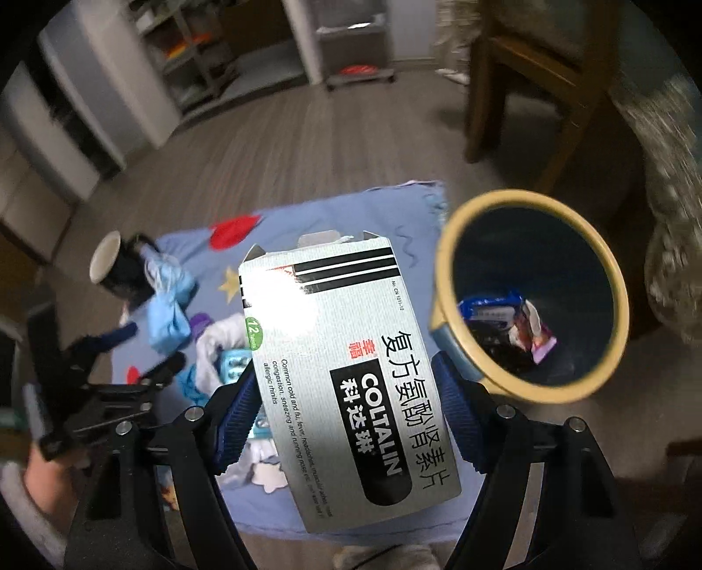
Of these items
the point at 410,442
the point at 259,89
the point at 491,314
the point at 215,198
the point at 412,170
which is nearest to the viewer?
the point at 410,442

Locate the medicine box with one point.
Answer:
(347, 377)

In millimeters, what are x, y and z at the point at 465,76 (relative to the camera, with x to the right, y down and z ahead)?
(562, -1053, 932)

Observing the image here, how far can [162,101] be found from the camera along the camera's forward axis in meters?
1.210

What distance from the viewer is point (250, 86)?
139.6cm

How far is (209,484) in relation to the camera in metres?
0.048

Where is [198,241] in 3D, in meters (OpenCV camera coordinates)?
(-0.240, -0.076, 0.369)

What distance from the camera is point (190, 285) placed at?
1.085 ft

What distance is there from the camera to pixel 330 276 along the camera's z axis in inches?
4.39

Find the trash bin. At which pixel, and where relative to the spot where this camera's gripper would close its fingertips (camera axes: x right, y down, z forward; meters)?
(443, 316), offset (0.086, -0.012, 0.116)

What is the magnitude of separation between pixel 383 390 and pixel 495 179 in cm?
76.1

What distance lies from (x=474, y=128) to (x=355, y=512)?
2.662 feet

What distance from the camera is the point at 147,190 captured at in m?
1.026

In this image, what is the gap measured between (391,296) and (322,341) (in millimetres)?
34

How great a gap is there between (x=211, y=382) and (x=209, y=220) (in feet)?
2.313

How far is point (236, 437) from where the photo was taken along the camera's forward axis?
0.078 metres

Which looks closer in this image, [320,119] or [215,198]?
[215,198]

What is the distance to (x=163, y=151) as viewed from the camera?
1222mm

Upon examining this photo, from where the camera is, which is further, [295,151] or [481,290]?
[295,151]
